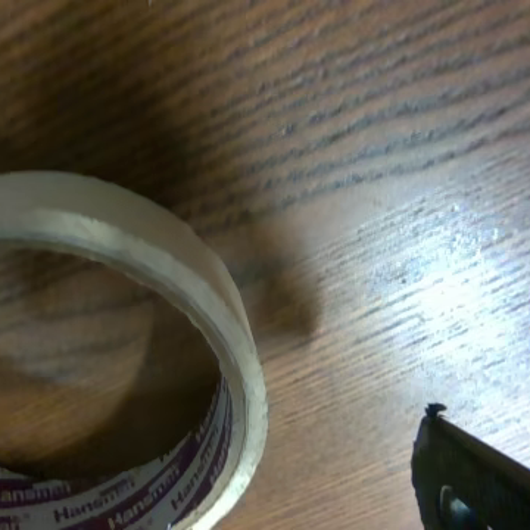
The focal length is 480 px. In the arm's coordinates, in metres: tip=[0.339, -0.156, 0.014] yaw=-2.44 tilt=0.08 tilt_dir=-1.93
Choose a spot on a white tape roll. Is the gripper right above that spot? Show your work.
White tape roll: at (59, 212)
Spot straight below the gripper: (187, 370)
Offset right in the image ~ -0.020 m
Offset up in the image ~ 0.049 m
Image right, in the arm's axes = (cos(yaw), sin(yaw)) = (cos(-2.44), sin(-2.44)) = (-0.764, -0.645)
Image up, in the arm's axes = (-sin(yaw), cos(yaw)) = (0.645, -0.764)
Move = offset right * image right + offset up * image up = -0.020 * (-0.764, -0.645) + 0.049 * (0.645, -0.764) = (0.047, -0.025) m
New position = tip + move = (0.339, -0.156) + (0.047, -0.025) = (0.386, -0.181) m
Length of the move = sqrt(0.047**2 + (-0.025)**2) = 0.053 m
Lined up (within 0.02 m)? 0.053 >= 0.02, so no
